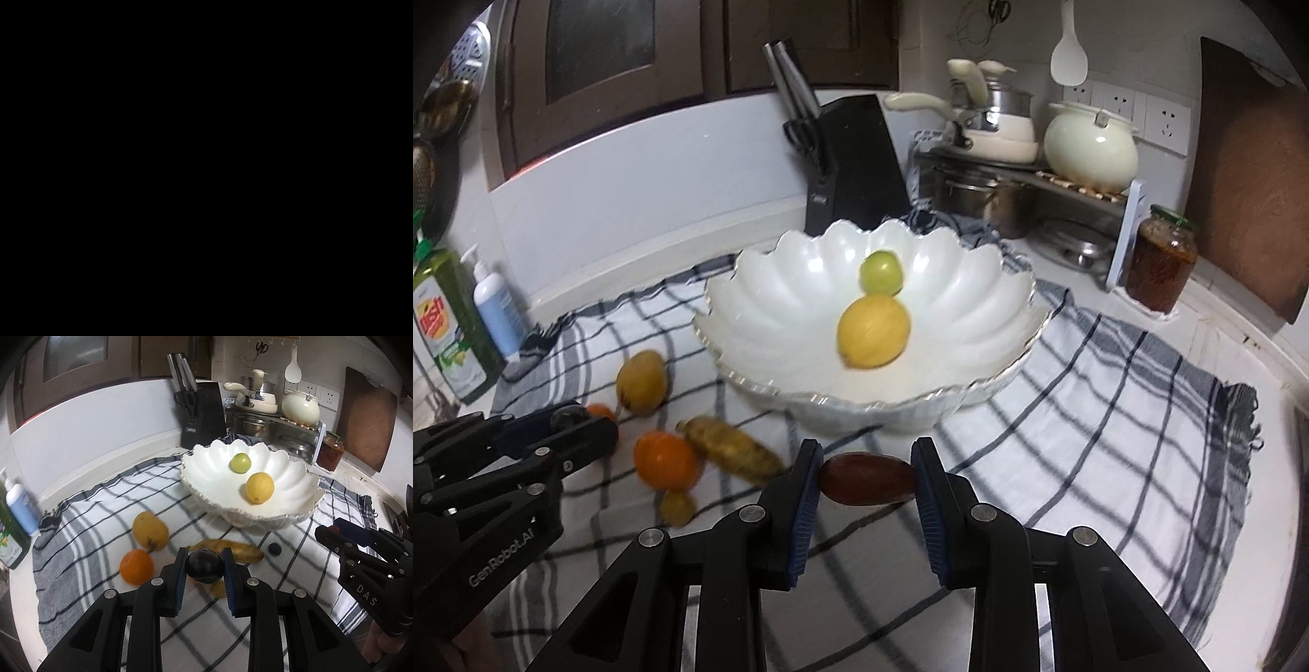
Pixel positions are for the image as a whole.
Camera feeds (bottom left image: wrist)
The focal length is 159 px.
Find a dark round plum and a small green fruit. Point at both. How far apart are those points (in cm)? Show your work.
Dark round plum: at (204, 566), depth: about 9.8 cm
Small green fruit: at (241, 462), depth: about 35.1 cm
Offset in the image plane: about 17.0 cm
Depth offset = 35.1 - 9.8 = 25.3 cm
Total distance = sqrt(offset in the image plane^2 + depth offset^2) = sqrt(17.0^2 + 25.3^2) = 30.5 cm
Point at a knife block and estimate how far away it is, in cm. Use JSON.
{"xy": [201, 414], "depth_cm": 40.7}
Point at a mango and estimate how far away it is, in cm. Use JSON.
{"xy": [150, 531], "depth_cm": 20.7}
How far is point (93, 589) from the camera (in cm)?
16.6
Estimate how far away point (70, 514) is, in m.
0.273
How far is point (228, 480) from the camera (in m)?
0.353
